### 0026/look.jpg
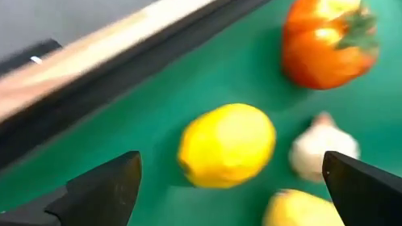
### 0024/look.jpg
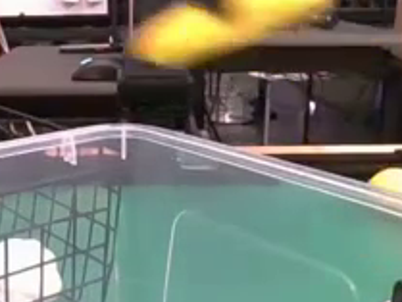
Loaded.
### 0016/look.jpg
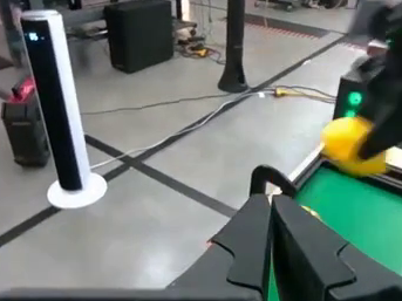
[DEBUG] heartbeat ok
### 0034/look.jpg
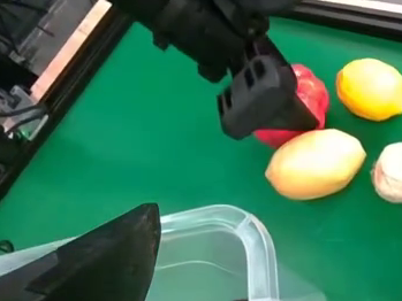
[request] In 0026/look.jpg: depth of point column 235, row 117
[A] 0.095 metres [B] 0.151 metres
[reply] B
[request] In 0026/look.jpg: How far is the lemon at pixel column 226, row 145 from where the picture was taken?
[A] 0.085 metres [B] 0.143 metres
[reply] B
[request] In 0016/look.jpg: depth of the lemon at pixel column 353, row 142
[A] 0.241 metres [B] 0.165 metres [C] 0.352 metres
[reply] C
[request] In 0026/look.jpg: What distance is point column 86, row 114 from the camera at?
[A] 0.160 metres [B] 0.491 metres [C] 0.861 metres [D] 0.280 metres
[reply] A
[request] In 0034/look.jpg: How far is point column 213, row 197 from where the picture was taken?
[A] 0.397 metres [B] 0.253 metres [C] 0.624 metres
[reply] A
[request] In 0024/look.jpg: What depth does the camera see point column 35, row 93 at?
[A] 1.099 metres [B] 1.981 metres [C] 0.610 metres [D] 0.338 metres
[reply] A
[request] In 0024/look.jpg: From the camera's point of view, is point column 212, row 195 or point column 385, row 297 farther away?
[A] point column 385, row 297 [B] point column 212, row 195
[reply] B
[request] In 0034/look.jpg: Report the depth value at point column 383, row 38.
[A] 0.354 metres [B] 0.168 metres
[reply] A
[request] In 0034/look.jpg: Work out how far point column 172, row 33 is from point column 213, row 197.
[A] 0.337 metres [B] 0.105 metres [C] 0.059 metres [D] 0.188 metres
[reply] D
